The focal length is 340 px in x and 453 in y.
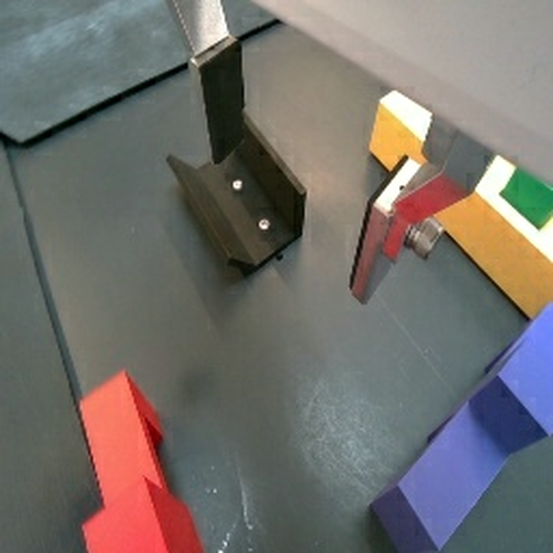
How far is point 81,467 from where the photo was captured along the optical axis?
0.242 m

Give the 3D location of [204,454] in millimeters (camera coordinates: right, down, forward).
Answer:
(-51, 103, 259)

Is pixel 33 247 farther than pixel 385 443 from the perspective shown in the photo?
Yes

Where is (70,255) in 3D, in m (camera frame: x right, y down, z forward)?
(-0.201, -0.015, 0.336)

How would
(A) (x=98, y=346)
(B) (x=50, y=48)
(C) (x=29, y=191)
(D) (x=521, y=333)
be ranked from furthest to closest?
(B) (x=50, y=48) → (C) (x=29, y=191) → (A) (x=98, y=346) → (D) (x=521, y=333)

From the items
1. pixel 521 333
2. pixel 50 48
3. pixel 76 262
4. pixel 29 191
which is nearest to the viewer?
pixel 521 333

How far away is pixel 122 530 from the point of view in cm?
15.1

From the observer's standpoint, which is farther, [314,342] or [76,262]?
[76,262]

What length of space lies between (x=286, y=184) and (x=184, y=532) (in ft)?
0.739

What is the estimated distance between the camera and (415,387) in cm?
28.0

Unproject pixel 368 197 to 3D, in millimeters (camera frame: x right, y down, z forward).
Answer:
(107, -64, 367)

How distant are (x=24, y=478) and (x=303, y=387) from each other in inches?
7.88

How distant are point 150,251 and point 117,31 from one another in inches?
9.89

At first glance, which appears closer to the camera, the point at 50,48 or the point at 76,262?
the point at 76,262

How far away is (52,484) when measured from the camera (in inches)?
8.88

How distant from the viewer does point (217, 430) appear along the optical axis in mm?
266

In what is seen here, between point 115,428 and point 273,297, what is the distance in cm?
15.9

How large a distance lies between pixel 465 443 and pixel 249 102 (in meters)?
0.368

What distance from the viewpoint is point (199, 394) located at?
0.912ft

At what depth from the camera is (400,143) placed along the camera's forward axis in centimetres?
34.9

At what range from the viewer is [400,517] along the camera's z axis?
0.203 m

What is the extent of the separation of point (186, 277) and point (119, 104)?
232 mm

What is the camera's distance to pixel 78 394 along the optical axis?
0.278 m
